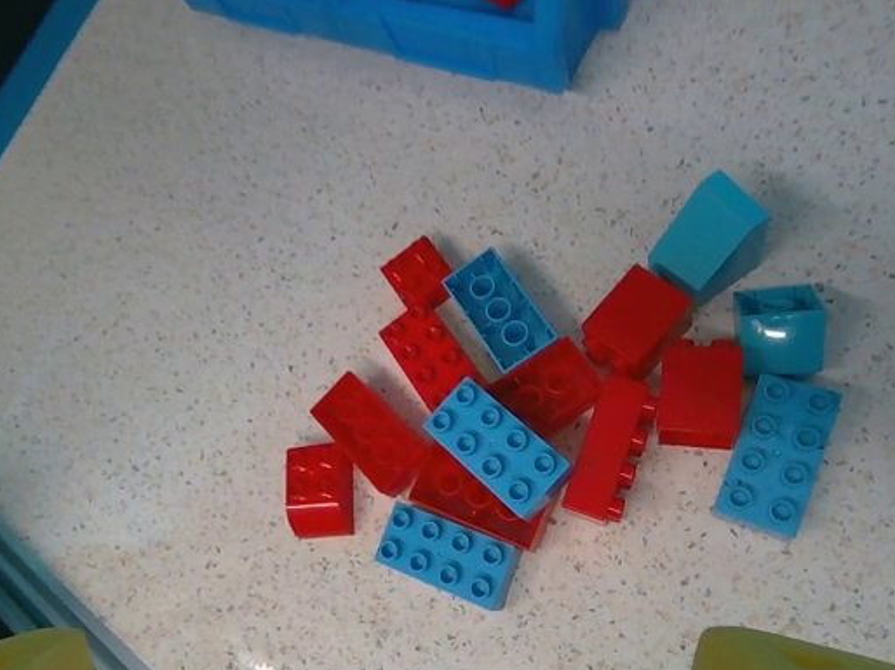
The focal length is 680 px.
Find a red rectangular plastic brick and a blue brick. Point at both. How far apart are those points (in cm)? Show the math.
Red rectangular plastic brick: pixel (624, 415), depth: about 29.8 cm
Blue brick: pixel (789, 420), depth: about 28.2 cm
Gap across the image: about 6.4 cm
Depth gap = 29.8 - 28.2 = 1.6 cm
Straight-line distance = sqrt(gap across the image^2 + depth gap^2) = sqrt(6.4^2 + 1.6^2) = 6.6 cm
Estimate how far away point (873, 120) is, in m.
0.32
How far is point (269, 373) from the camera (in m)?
0.41
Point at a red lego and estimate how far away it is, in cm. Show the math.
Location: (643, 315)
Edges: (602, 363), (671, 284)
Apparent size = sqrt((671 - 602)^2 + (363 - 284)^2) = 105 px
Real size: about 4.6 cm
Distance = focal length * real size / apparent size = 680 * 4.6 / 105 = 29.8 cm
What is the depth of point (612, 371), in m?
0.32
